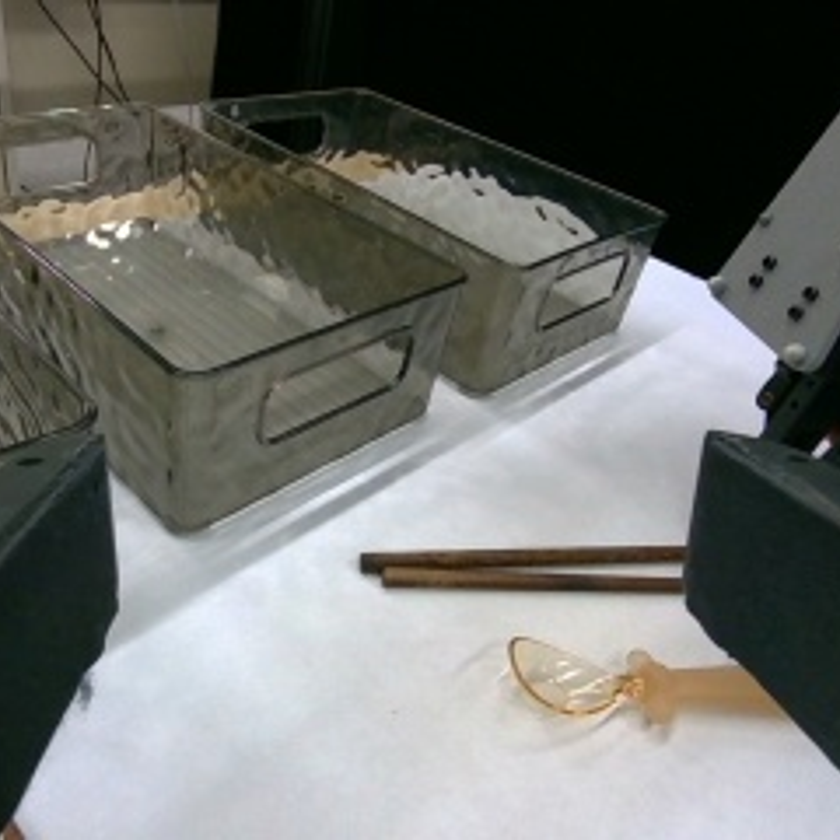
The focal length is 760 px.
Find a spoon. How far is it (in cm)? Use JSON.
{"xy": [579, 680], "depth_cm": 26.5}
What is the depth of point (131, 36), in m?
1.088
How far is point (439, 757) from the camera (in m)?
0.234
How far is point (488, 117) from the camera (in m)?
1.247
